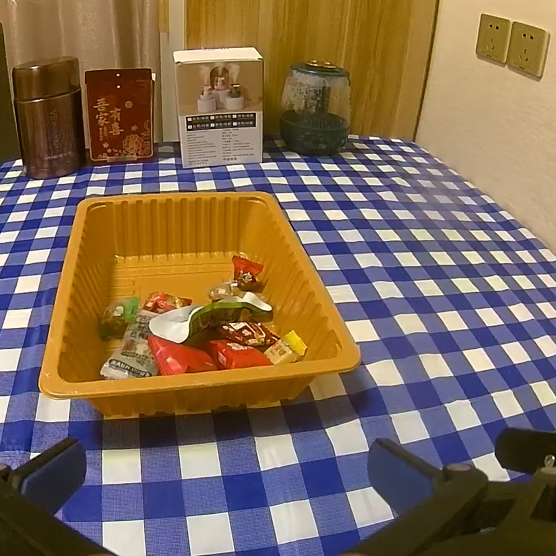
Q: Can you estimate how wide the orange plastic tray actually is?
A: Approximately 213 mm
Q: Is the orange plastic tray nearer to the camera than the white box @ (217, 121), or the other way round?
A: The orange plastic tray
